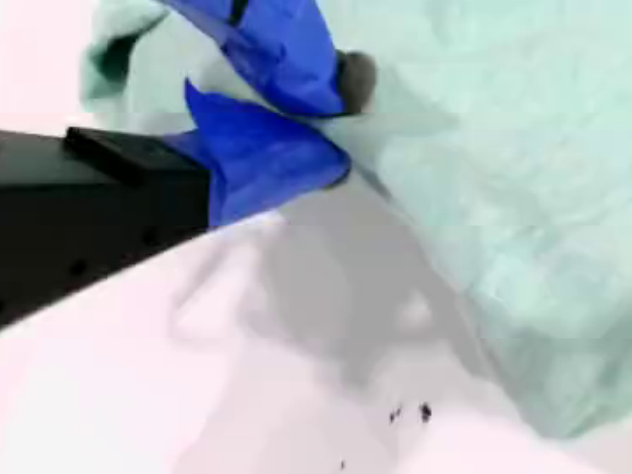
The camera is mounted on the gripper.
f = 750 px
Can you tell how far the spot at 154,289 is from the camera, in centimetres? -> Somewhere near 23cm.
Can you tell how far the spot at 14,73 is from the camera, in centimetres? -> Somewhere near 27cm.
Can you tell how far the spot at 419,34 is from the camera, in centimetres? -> Somewhere near 14cm.
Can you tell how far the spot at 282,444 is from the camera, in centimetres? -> Somewhere near 19cm.
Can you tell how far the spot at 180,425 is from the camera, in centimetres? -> Somewhere near 22cm.
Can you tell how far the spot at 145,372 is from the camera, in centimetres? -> Somewhere near 22cm.
